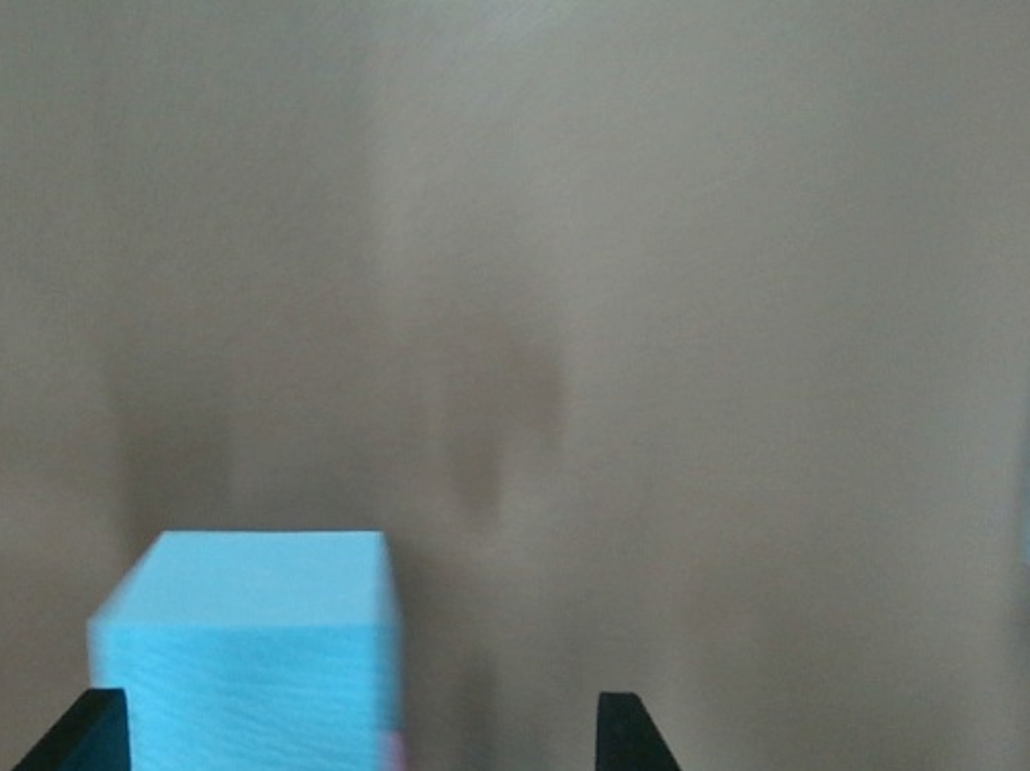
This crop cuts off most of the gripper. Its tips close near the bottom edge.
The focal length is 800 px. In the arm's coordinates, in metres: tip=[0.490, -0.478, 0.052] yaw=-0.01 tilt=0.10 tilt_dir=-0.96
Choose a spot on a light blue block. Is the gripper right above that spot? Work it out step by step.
Light blue block: at (249, 644)
Where the gripper would land: (362, 737)
Offset right in the picture: about -0.021 m
Offset up in the picture: about 0.024 m
Picture right, in the arm's axes = (cos(yaw), sin(yaw)) = (cos(-0.01), sin(-0.01)) = (1.000, -0.010)
Picture up, in the arm's axes = (-sin(yaw), cos(yaw)) = (0.010, 1.000)
Move = offset right * picture right + offset up * picture up = -0.021 * (1.000, -0.010) + 0.024 * (0.010, 1.000) = (-0.021, 0.024) m
Target = tip + move = (0.490, -0.478) + (-0.021, 0.024) = (0.469, -0.454) m
Length of the move = sqrt((-0.021)^2 + 0.024^2) = 0.032 m
Lined up (within 0.02 m)? 0.032 >= 0.02, so no
